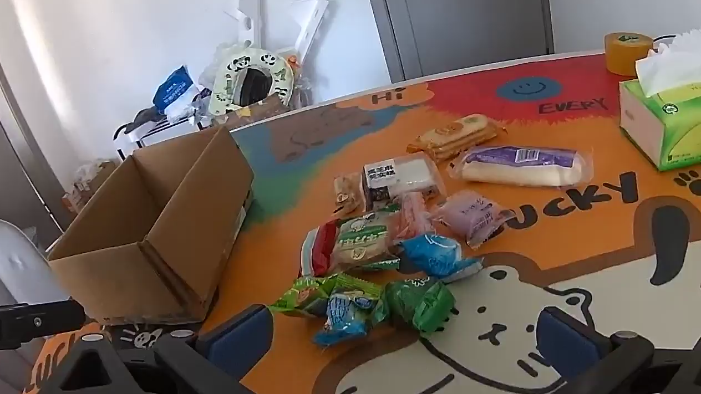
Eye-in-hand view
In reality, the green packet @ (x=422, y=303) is 2 inches wide.
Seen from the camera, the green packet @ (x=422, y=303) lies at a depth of 10 inches.
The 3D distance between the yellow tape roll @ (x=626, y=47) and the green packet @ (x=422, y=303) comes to 20 inches.
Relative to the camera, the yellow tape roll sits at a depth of 20 inches.
